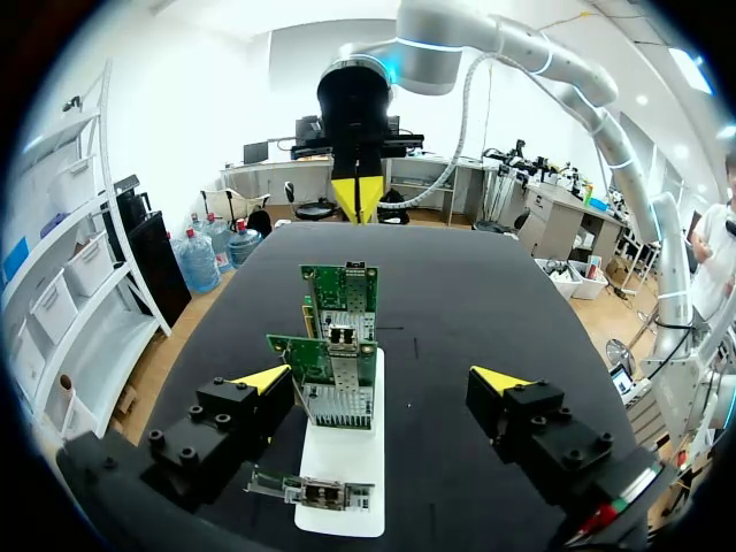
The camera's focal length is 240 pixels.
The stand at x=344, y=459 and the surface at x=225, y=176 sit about 297 cm from each other.
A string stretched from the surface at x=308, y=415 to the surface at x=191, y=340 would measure 25 cm.
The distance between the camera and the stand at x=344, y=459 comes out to 19 cm.
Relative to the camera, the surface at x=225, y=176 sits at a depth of 218 cm.
